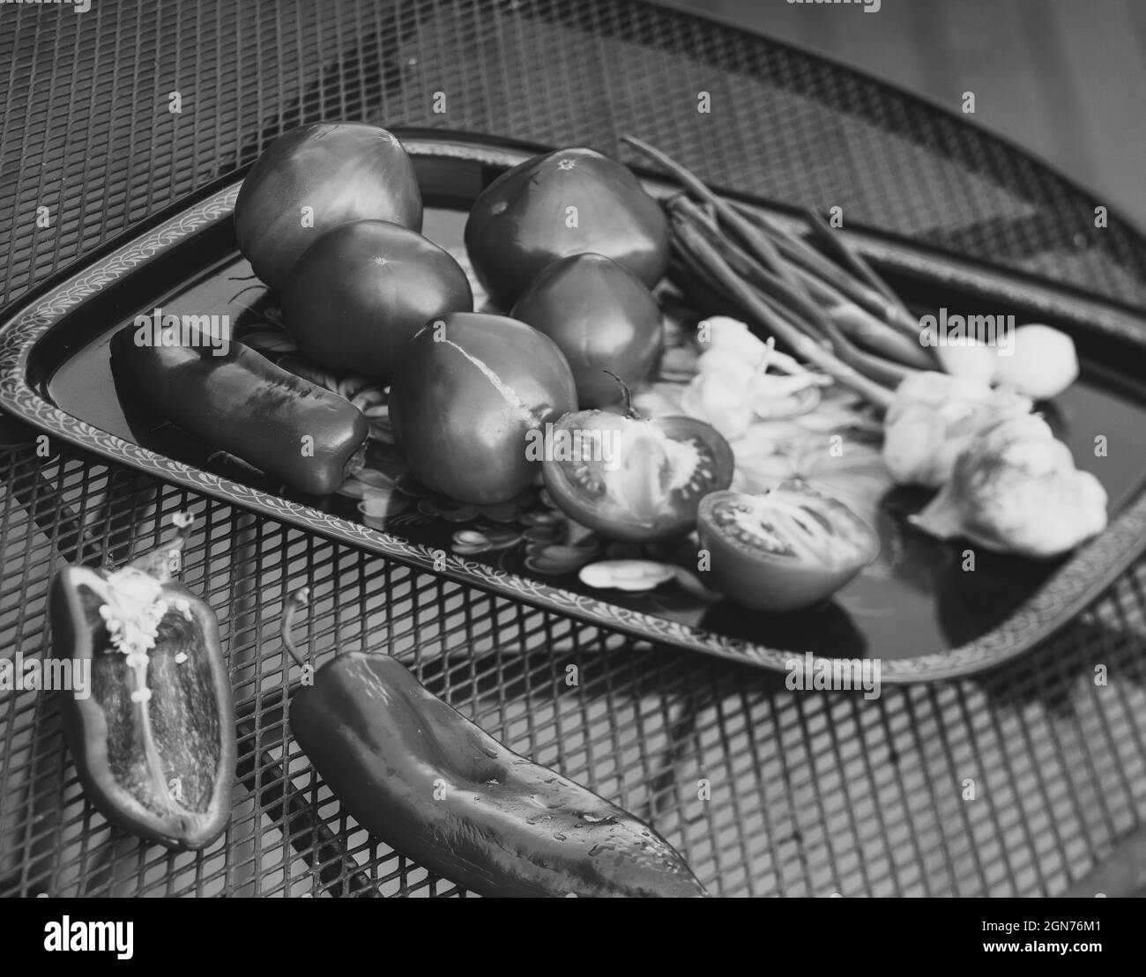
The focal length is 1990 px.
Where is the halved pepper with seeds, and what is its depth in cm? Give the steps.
Position in the image: (147, 698)
Edge pixels: (119, 569), (179, 847)
Size in the image = √((179 − 119)² + (847 − 569)²) = 284 px
Real size ≈ 9.7 cm
Depth = focal length × real size ÷ size in the image = 1990 × 9.7 ÷ 284 = 68.0 cm
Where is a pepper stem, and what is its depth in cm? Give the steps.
Position in the image: (289, 623)
Edge pixels: (294, 662), (297, 590)
Size in the image = √((297 − 294)² + (662 − 590)²) = 72 px
Real size ≈ 2.6 cm
Depth = focal length × real size ÷ size in the image = 1990 × 2.6 ÷ 72 = 71.9 cm
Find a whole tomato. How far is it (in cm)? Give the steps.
Position in the image: (564, 220)
Edge pixels: (465, 233), (663, 210)
Size in the image = √((663 − 465)² + (233 − 210)²) = 199 px
Real size ≈ 8.1 cm
Depth = focal length × real size ÷ size in the image = 1990 × 8.1 ÷ 199 = 81.0 cm
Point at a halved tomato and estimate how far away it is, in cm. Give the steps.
Position in the image: (635, 472)
Edge pixels: (543, 472), (732, 472)
Size in the image = 732 − 543 = 189 px
Real size ≈ 7.0 cm
Depth = focal length × real size ÷ size in the image = 1990 × 7.0 ÷ 189 = 73.7 cm
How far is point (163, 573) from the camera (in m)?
0.701
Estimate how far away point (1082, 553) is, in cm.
76.0
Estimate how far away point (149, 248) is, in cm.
82.8
